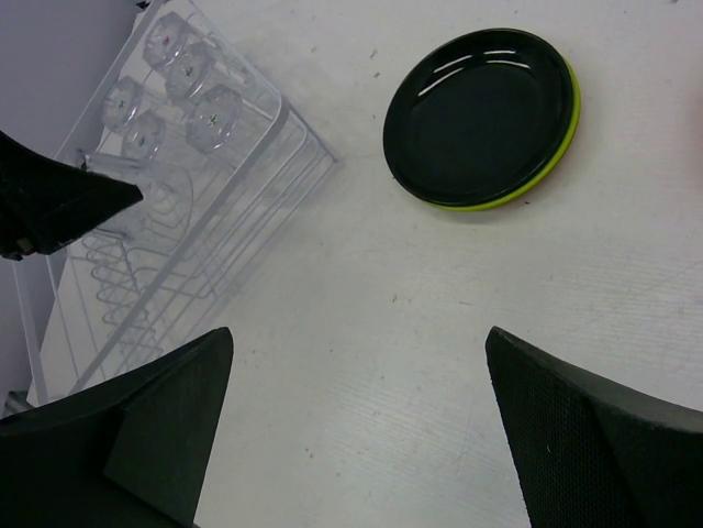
**Splitting the image down the middle, would the right piece hold less or more of the dish rack located at [223, 160] than the left piece?**
Less

**Hit the black plate located at [479, 120] sideways toward the nearest side edge of the frame. Which way is that, right or left?**
Right

**To move the black plate located at [479, 120] closer to the middle of the picture, which way would it have to go, right or left?**
Left

**To slide the dish rack located at [223, 160] to the nearest side edge of the photo, which way should it move, right or left?**
Left

